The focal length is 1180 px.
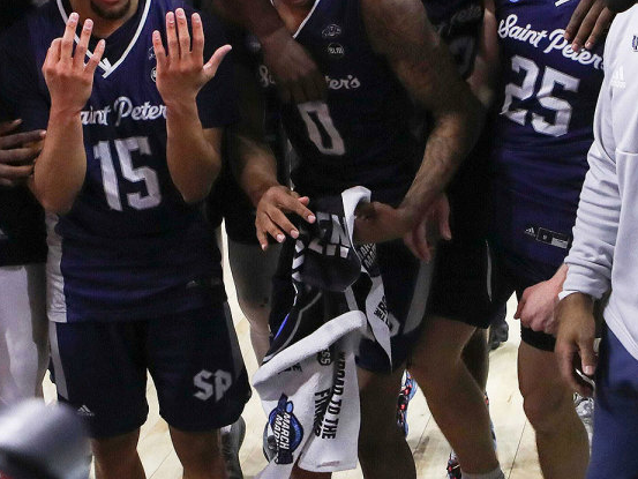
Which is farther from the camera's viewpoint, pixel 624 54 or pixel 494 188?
pixel 494 188

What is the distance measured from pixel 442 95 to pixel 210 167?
57 cm

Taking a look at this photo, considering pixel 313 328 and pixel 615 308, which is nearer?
pixel 615 308

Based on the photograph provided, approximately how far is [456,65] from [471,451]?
1.04m

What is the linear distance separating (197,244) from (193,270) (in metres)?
0.07

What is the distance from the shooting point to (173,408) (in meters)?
2.90

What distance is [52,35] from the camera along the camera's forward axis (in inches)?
111

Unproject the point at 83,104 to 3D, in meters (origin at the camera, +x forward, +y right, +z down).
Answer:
(2.65, -0.51, -0.30)

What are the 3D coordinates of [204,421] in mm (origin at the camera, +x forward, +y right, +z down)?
(2910, -269, 434)

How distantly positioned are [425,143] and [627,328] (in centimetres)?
90

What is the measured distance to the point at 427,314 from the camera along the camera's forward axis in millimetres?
3062

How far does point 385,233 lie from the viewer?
2.83 meters

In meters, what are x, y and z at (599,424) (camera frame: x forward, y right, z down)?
(2.37, 0.57, 0.37)

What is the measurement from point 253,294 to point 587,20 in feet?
5.03

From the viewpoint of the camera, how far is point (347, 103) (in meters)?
2.89

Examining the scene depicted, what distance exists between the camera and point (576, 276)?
94.5 inches

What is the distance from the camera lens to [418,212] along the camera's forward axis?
284cm

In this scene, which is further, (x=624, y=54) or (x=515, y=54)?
(x=515, y=54)

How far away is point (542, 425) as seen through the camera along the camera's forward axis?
9.91 ft

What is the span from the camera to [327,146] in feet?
9.67

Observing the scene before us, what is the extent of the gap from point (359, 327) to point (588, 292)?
2.04ft
